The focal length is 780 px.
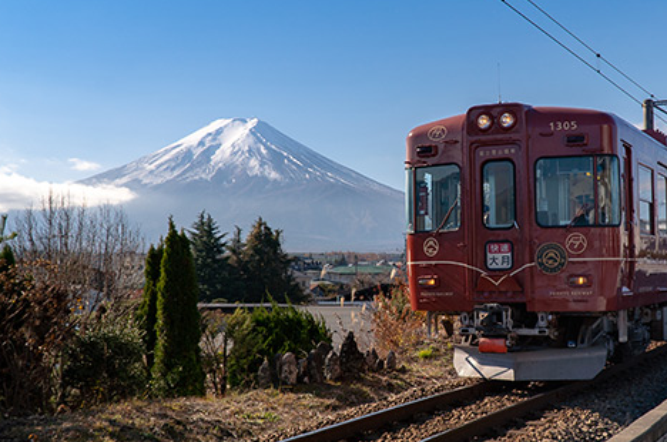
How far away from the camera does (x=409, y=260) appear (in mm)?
9864

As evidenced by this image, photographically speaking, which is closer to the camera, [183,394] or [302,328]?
[183,394]

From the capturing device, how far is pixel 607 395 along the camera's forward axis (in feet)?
29.8

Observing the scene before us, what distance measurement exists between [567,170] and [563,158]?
14 centimetres

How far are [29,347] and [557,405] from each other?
5606 millimetres

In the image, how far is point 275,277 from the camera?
44844 mm

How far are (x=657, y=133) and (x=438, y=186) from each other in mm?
4405

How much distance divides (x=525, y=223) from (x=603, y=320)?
1.75 m

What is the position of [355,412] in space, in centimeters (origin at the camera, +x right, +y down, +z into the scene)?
(23, 196, 797)

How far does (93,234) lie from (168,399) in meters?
18.3

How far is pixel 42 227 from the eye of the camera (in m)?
28.1

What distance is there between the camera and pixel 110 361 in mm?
9350

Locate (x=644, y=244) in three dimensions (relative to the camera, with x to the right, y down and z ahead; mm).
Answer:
(4051, 307, 9943)

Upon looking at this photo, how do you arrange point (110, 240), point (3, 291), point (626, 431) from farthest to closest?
point (110, 240), point (3, 291), point (626, 431)

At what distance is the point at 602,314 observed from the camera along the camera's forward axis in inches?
364

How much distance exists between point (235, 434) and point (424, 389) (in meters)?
2.74

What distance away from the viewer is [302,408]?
8.40m

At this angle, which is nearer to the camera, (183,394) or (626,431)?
(626,431)

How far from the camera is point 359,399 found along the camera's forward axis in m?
9.06

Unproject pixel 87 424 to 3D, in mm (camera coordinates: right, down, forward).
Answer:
(-2192, 1814, 7057)

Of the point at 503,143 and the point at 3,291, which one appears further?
the point at 503,143

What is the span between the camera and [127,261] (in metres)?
26.8

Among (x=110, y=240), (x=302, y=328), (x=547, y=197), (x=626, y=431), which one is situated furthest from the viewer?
(x=110, y=240)
